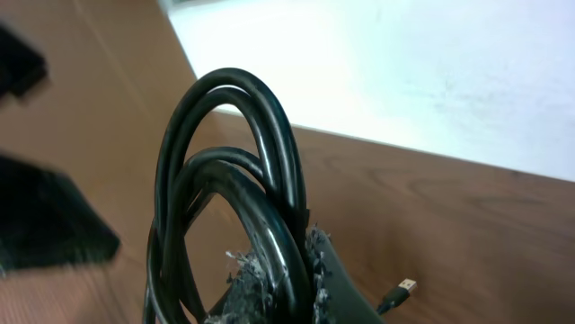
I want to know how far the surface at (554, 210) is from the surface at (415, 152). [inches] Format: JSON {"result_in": 10.0}
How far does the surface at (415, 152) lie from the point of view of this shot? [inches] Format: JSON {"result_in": 25.8}
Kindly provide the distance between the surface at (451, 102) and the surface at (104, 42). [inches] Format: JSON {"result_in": 35.1}
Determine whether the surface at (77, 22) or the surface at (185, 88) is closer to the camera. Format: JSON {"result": "surface at (77, 22)"}
